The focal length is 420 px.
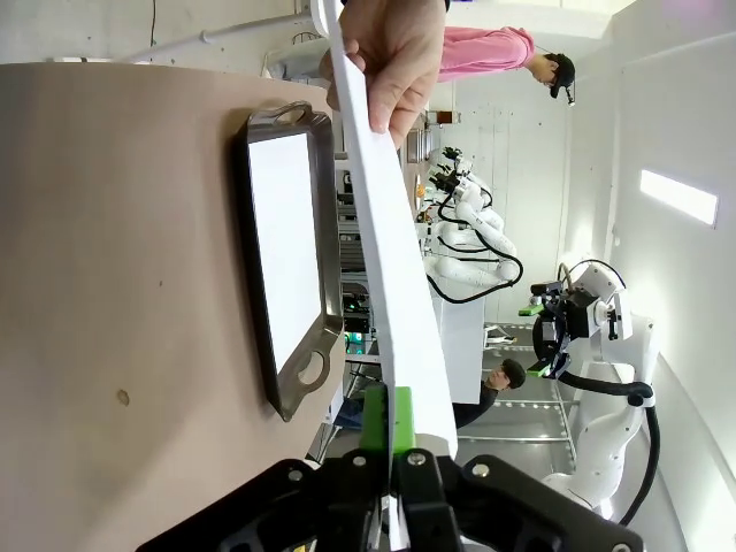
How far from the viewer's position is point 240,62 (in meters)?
1.806

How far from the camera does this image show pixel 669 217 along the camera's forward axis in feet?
7.632

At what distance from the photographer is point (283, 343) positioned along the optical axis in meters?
0.562

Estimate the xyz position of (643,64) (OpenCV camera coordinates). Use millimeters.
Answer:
(2143, -1654, 2377)

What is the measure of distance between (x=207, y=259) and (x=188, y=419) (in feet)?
0.511

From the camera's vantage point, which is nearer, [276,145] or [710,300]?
[276,145]

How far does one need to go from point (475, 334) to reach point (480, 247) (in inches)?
19.15

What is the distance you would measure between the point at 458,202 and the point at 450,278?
16.21 inches

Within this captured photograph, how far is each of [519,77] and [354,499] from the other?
17.698 feet

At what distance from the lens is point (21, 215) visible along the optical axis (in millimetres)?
179

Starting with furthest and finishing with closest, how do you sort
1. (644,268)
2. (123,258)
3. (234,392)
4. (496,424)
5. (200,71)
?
1. (496,424)
2. (644,268)
3. (234,392)
4. (200,71)
5. (123,258)

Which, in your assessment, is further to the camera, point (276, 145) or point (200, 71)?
point (276, 145)

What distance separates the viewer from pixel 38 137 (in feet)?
0.600

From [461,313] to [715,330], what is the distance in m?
1.574

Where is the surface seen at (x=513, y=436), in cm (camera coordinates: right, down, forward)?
(158.6, 167.3, 403.9)

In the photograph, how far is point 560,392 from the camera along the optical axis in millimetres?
4639

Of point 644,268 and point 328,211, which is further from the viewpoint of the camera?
point 644,268

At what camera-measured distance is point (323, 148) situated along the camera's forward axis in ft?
2.106

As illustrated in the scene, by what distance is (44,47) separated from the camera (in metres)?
0.759

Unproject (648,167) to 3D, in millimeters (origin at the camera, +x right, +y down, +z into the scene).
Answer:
(2179, -867, 2600)

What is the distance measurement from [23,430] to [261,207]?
14.20 inches

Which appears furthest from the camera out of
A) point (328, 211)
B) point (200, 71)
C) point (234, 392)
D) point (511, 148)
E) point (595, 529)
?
point (511, 148)

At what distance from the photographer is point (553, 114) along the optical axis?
14.732 feet
